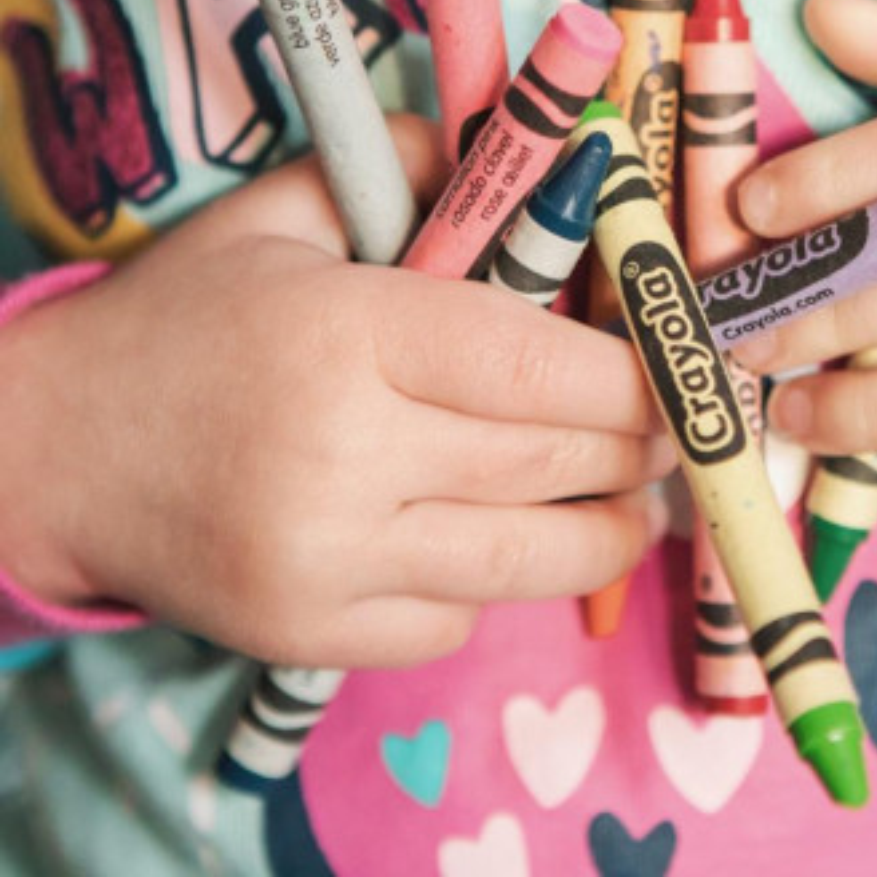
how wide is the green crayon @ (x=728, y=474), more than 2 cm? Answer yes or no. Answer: No.
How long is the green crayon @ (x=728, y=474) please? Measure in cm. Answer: 8.1
